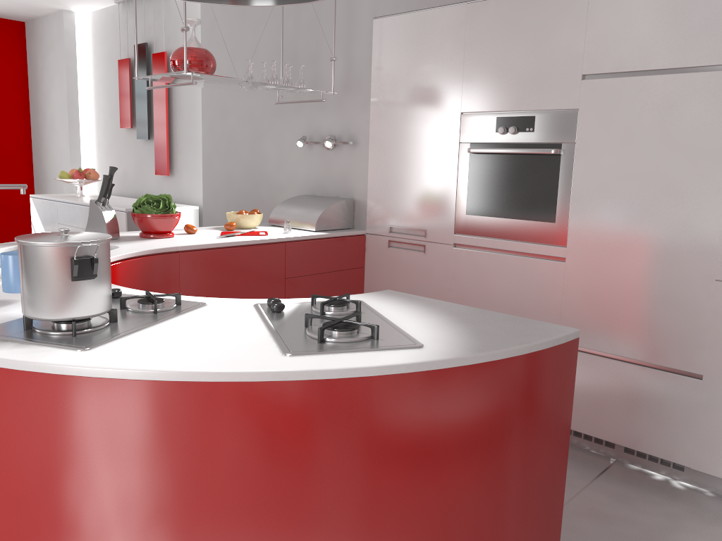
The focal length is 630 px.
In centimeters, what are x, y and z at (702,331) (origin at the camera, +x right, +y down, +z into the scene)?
(133, 24, 243)

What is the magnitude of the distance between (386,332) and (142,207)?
1919mm

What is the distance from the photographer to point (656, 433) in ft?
8.49

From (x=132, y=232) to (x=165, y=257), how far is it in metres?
0.60

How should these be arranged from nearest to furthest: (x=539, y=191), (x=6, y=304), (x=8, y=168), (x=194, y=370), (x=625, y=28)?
1. (x=194, y=370)
2. (x=6, y=304)
3. (x=625, y=28)
4. (x=539, y=191)
5. (x=8, y=168)

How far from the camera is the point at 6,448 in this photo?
3.93ft

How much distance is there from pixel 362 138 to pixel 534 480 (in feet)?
7.98

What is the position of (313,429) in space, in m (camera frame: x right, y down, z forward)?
(-0.09, 0.30, 1.18)

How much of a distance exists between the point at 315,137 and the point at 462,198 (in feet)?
3.65

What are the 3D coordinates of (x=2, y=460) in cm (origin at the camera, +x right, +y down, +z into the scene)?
(-69, 37, 120)

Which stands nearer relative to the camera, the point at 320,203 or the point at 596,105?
the point at 596,105

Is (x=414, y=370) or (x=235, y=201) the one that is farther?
(x=235, y=201)

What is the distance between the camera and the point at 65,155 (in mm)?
6199

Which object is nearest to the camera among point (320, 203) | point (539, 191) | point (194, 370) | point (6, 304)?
point (194, 370)

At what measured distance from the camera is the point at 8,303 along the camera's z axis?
1.58m

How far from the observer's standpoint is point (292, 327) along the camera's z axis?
1.42 m

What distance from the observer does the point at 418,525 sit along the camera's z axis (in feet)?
4.22

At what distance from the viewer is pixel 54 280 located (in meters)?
1.27

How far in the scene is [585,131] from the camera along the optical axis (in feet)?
8.72

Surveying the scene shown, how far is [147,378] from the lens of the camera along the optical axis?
1.13 m

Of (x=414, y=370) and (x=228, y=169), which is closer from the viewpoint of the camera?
(x=414, y=370)

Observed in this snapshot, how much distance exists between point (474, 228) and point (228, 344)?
2006 millimetres

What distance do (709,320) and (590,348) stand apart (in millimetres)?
497
